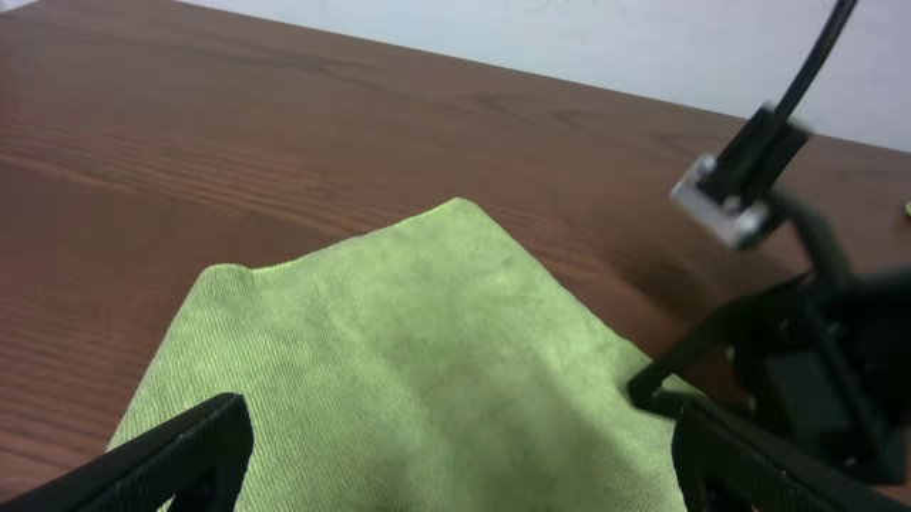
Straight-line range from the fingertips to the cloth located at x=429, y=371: 6.3 inches.
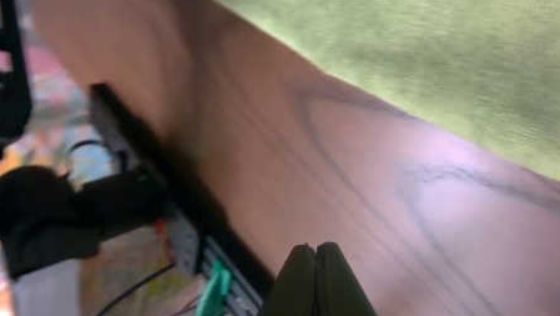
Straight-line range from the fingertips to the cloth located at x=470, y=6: 5.9 inches.
